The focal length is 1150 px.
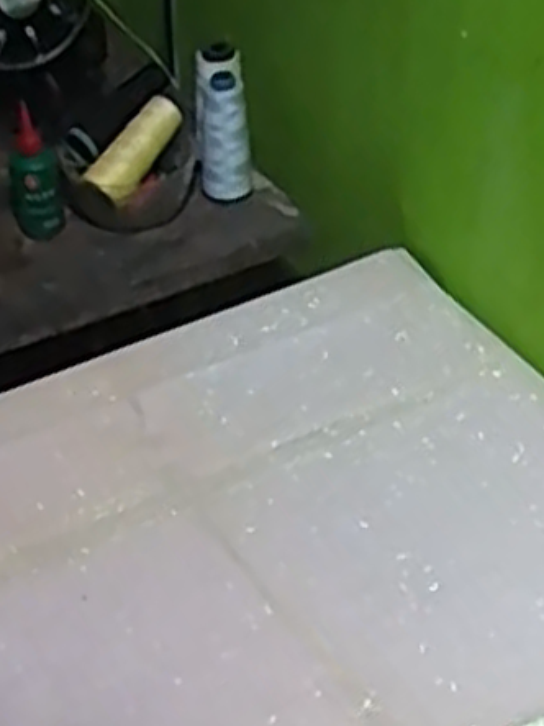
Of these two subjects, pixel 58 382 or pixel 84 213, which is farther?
pixel 84 213

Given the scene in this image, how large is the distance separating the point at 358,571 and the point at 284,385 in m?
0.182

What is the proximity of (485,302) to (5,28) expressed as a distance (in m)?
0.498

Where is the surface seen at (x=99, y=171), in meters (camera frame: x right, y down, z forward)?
(-0.154, -0.169, 1.037)

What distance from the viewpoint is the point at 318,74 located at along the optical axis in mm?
1085

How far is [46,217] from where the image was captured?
1.051 m

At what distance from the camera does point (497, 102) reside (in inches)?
34.68

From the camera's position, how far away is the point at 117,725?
66.1cm

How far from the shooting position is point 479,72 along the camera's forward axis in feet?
2.906

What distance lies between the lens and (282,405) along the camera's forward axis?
86.6 cm

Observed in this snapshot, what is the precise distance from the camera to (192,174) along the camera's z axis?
1.081 metres

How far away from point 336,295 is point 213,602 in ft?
1.056

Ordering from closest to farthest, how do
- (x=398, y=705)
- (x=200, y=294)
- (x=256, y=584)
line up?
(x=398, y=705) → (x=256, y=584) → (x=200, y=294)

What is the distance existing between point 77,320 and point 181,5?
1.466 feet

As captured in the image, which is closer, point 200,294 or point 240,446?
point 240,446

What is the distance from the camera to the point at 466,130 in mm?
922

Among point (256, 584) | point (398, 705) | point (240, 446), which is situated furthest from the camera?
point (240, 446)

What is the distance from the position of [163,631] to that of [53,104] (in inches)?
24.05

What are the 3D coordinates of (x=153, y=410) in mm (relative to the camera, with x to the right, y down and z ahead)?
(-91, 37, 879)

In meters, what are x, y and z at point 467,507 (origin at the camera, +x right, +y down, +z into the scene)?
(0.134, 0.100, 0.799)

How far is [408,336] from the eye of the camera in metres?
0.921

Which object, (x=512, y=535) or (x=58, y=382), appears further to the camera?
(x=58, y=382)

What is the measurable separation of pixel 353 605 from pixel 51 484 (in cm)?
23.6
